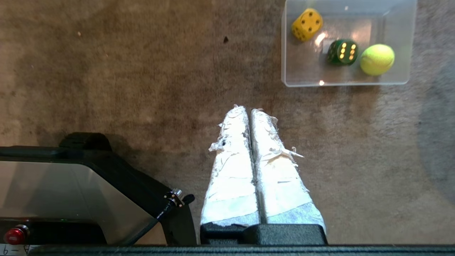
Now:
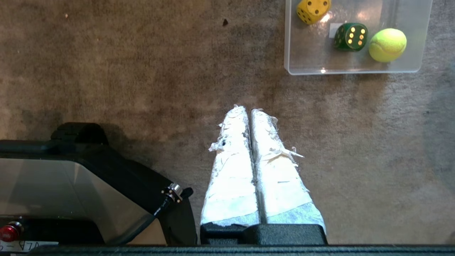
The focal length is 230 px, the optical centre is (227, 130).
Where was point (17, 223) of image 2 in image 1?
[24, 226]
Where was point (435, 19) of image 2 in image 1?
[420, 37]
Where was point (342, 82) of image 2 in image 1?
[337, 94]
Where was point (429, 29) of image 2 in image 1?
[415, 45]
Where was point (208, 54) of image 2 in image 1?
[210, 68]
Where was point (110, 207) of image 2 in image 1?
[114, 210]
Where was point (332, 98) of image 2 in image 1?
[328, 110]
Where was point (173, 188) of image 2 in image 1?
[176, 193]
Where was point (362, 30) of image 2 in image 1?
[353, 46]
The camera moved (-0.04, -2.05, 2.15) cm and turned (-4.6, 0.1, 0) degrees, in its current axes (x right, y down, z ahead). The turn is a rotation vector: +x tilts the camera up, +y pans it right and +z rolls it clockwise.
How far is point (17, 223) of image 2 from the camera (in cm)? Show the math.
In image 1: (24, 226)
Lens distortion: small
With the camera's turn undone = (24, 226) rotated by (4.6, -0.1, 0) degrees = (29, 205)
Shift in y = 205 − 223 = -18 px
Pixels from centre = 205 − 130 = 75 px
Depth = (focal length × move down − pixels from centre × move ahead) / shift = (230 × (-2.05) − 75 × 2.15) / (-18) = (-471.5 − 161.25) / (-18) = -632.75 / (-18) = 35.2 cm
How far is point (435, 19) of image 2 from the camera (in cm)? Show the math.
In image 1: (420, 37)
Lens distortion: small
With the camera's turn undone = (420, 37) rotated by (4.6, -0.1, 0) degrees = (426, 15)
Shift in x = 426 − 435 = -9 px, too small to triangulate
Depth ≈ 50.8 cm
